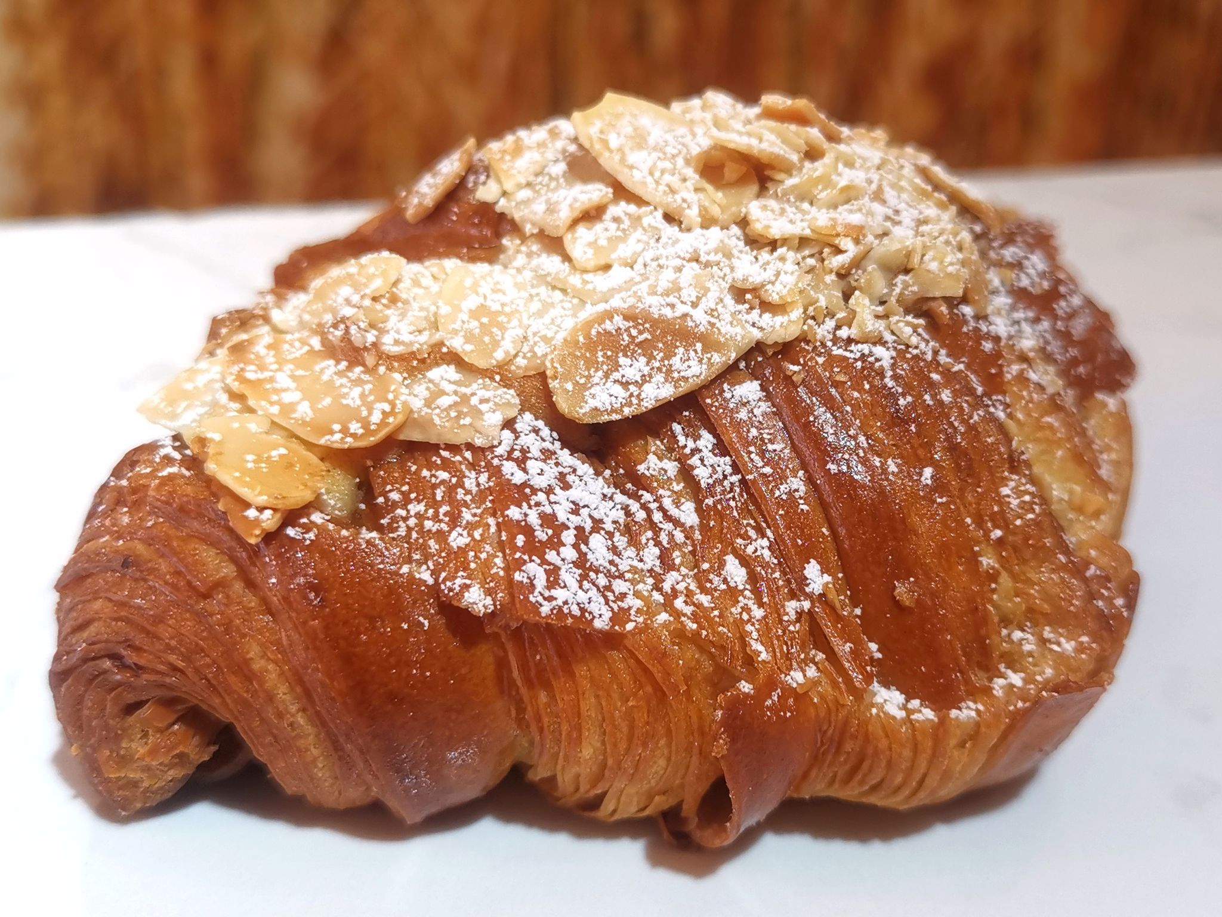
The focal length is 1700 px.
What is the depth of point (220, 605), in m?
0.19
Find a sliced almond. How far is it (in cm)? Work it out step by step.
Pixel: (638, 360)
Opposite edges: (548, 382), (750, 333)
Span in the image = sqrt((750 - 548)^2 + (382 - 333)^2) = 208 px
Physical span ≈ 2.4 cm
Depth = focal length * physical span / span in the image = 1700 * 2.4 / 208 = 19.6 cm
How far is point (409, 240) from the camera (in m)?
0.21
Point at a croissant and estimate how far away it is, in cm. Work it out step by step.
Pixel: (622, 494)
Opposite edges: (65, 590), (1121, 406)
Span in the image = sqrt((1121 - 65)^2 + (590 - 406)^2) = 1072 px
Physical span ≈ 12.5 cm
Depth = focal length * physical span / span in the image = 1700 * 12.5 / 1072 = 19.8 cm
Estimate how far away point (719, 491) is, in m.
0.20
